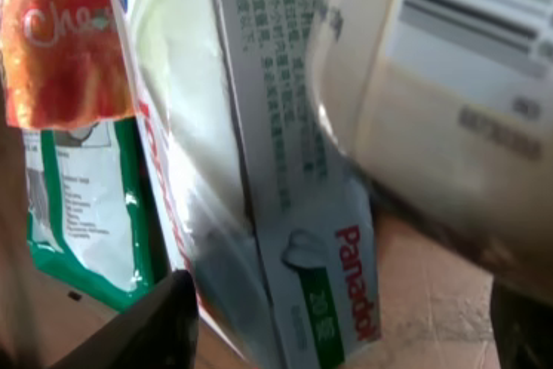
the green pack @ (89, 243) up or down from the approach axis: down
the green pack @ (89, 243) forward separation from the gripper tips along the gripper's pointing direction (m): 0.107
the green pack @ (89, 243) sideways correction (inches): left: 4.5
